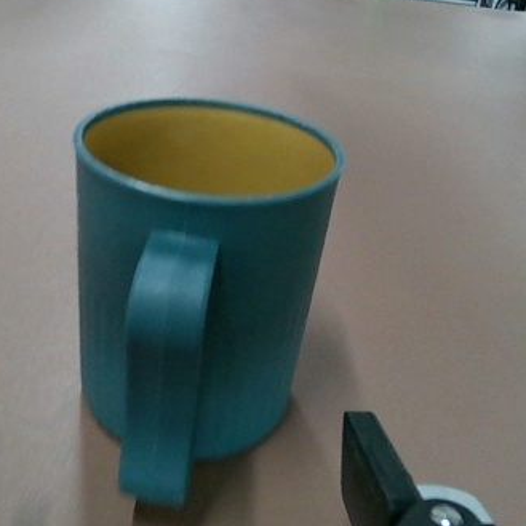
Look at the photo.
Operator: How much is the width of the cup at <184, 387>?
A) 6.9 centimetres
B) 10.3 centimetres
Robot: A) 6.9 centimetres
Operator: Say the depth of the cup at <184, 387>.
A) 6.0 centimetres
B) 3.8 centimetres
C) 9.4 centimetres
D) 14.8 centimetres
Robot: D) 14.8 centimetres
Operator: From end to end, how long is the cup at <184, 387>?
A) 11.6 centimetres
B) 20.7 centimetres
Robot: A) 11.6 centimetres
